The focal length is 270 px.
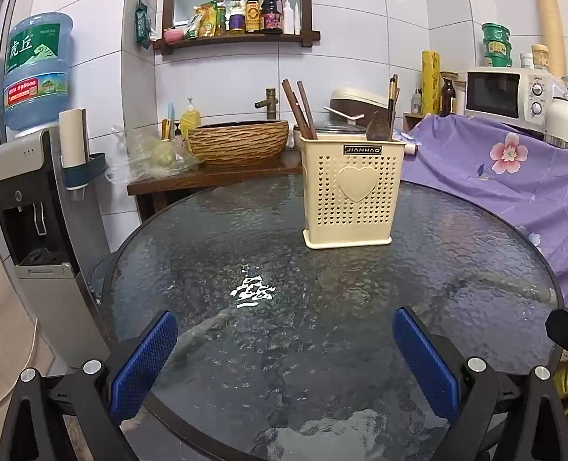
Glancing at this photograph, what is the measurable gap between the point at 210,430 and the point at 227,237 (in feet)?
1.037

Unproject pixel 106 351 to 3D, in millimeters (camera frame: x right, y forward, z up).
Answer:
(-673, 781, -455)

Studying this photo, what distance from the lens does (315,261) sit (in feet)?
1.189

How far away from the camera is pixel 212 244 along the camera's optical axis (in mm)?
415

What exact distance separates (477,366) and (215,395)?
190 millimetres

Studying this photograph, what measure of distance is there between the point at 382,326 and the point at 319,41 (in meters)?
1.330

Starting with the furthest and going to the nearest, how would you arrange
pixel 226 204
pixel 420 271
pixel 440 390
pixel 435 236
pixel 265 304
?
pixel 226 204
pixel 435 236
pixel 420 271
pixel 265 304
pixel 440 390

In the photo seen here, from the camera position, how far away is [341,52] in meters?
1.120

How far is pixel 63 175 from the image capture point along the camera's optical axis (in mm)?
585

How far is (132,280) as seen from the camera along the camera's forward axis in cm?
32.4

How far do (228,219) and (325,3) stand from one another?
1263 mm

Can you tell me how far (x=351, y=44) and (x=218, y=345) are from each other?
143.0 cm

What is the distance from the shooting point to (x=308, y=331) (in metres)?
0.247

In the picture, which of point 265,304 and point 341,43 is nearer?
point 265,304

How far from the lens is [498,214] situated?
608mm

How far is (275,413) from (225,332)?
101mm

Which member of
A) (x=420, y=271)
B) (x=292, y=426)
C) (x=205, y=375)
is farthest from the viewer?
(x=420, y=271)

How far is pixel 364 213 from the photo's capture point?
1.224ft

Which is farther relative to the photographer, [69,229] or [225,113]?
[225,113]

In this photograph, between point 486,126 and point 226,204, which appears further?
point 486,126

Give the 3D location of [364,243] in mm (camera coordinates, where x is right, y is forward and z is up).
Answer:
(121, 392, -20)

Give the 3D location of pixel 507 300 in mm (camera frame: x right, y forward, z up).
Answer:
(288, 249, -89)

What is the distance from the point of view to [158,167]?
0.856 meters
